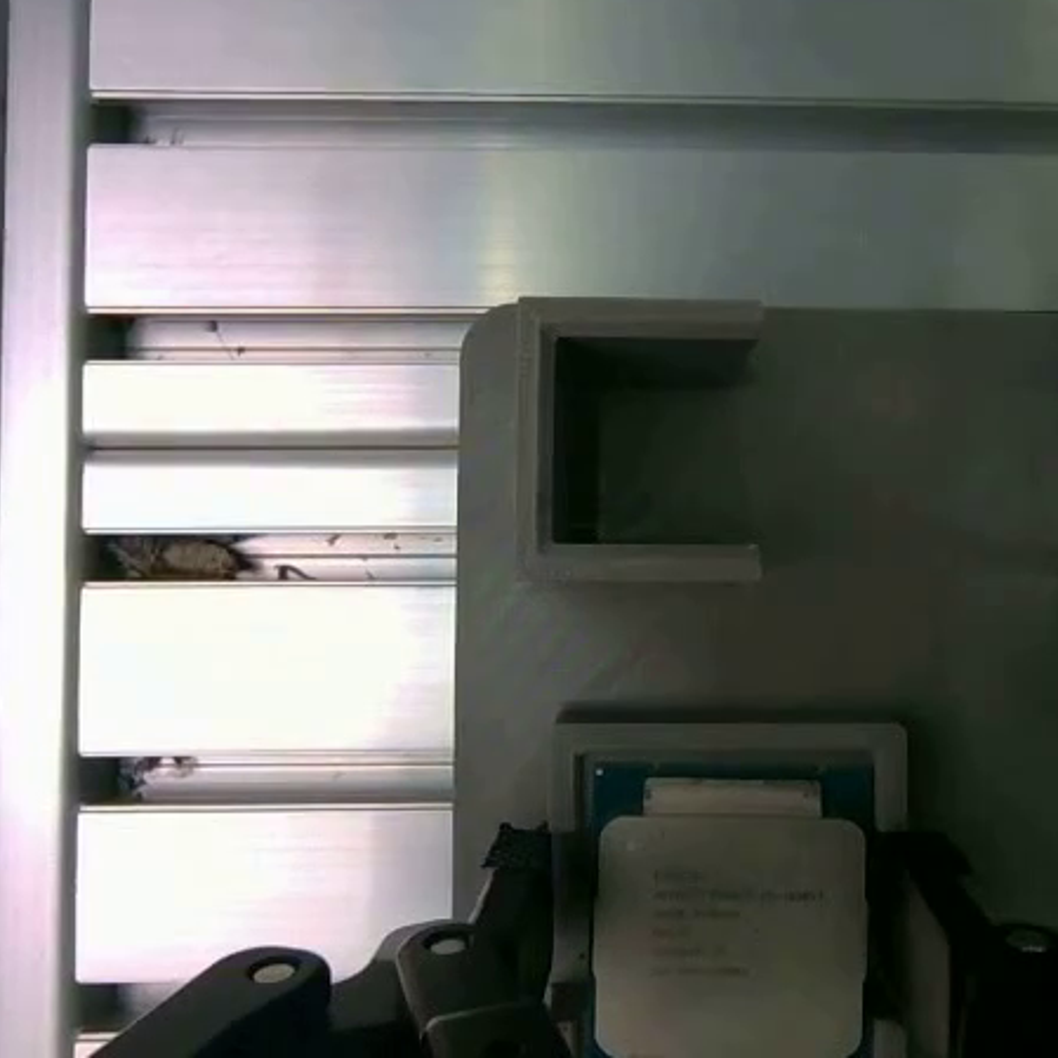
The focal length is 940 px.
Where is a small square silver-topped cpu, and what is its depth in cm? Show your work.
Pixel: (729, 922)
Edge pixels: (594, 936), (865, 936)
Size in pixels = 865 - 594 = 271 px
Physical size ≈ 4.3 cm
Depth = focal length * physical size / size in pixels = 940 * 4.3 / 271 = 14.9 cm
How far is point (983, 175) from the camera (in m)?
0.17
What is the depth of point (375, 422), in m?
0.17
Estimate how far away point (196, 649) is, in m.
0.17
